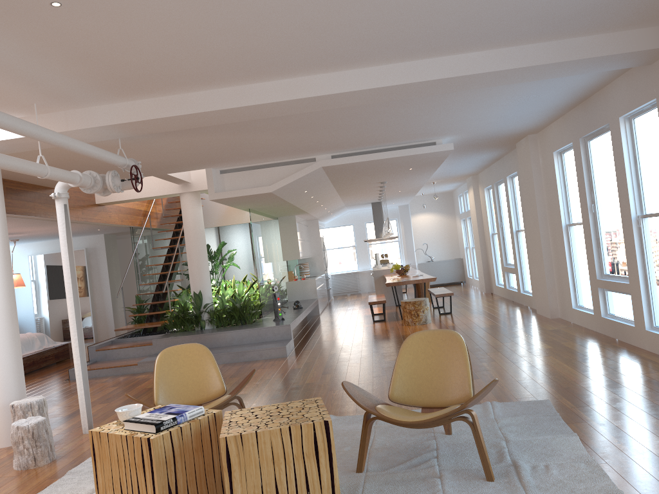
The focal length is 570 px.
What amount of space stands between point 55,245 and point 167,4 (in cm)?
1088

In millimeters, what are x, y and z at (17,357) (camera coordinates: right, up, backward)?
(-2775, -982, -5080)

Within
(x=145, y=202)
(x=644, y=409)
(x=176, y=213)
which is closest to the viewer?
(x=644, y=409)

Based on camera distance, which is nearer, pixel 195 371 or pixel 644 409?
pixel 644 409

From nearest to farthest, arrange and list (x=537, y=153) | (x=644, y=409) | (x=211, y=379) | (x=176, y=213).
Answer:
(x=644, y=409)
(x=211, y=379)
(x=537, y=153)
(x=176, y=213)

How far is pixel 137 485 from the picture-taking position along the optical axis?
2947mm

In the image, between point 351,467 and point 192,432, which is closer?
point 192,432

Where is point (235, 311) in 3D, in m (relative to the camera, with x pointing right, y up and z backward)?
(-1.49, -1.02, -9.05)

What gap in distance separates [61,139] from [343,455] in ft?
10.0

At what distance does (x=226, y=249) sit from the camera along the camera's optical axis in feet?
44.3

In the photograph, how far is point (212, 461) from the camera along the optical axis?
124 inches

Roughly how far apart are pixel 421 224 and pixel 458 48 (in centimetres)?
1273

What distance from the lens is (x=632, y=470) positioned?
9.92 ft

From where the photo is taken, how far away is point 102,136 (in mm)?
5156

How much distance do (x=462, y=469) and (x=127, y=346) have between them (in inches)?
256

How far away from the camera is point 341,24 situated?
370 centimetres

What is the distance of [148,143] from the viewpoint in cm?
600

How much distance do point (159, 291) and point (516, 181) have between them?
6723 mm

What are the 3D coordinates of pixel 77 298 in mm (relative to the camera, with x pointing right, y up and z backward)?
(-2283, -464, -5171)

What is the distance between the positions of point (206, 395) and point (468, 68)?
3327mm

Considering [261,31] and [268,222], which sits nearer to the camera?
[261,31]

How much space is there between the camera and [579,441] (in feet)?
11.5

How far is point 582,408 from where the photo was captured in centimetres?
413
